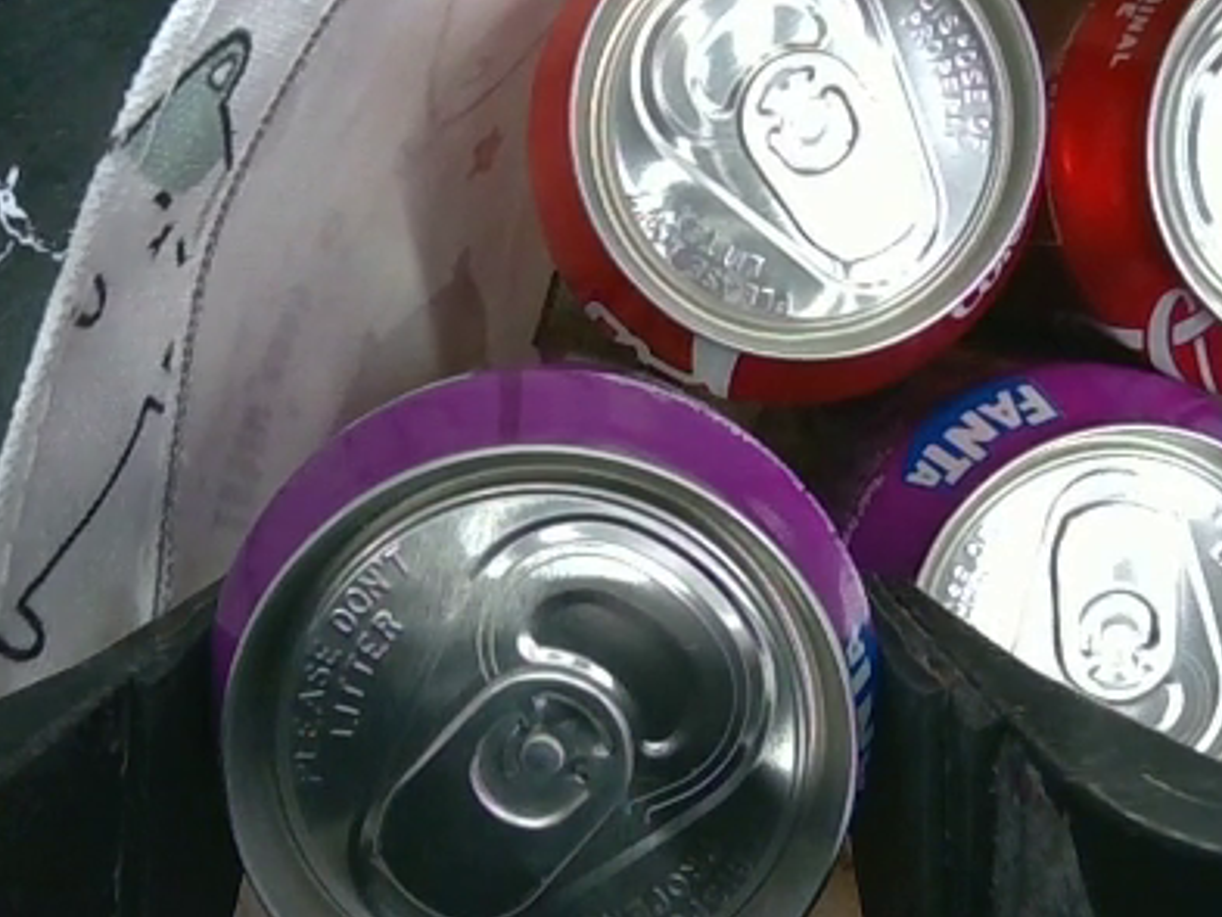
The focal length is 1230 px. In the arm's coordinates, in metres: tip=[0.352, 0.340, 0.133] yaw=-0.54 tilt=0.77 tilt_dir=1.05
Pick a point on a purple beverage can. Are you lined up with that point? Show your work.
Purple beverage can: pixel (542, 738)
Where the gripper would land if lowered straight down: (563, 593)
Error right in the picture ≈ 0.000 m
Error up in the picture ≈ -0.002 m
Picture right, in the arm's axes = (cos(yaw), sin(yaw)) = (cos(-0.54), sin(-0.54)) = (0.858, -0.514)
Picture up, in the arm's axes = (-sin(yaw), cos(yaw)) = (0.514, 0.858)
Move = error right * picture right + error up * picture up = 0.000 * (0.858, -0.514) + (-0.002) * (0.514, 0.858) = (-0.001, -0.002) m
Goal = tip + move = (0.352, 0.340) + (-0.001, -0.002) = (0.351, 0.338) m
Length of the move = sqrt((-0.001)^2 + (-0.002)^2) = 0.002 m
Lined up (within 0.02 m)? 0.002 < 0.02, so yes
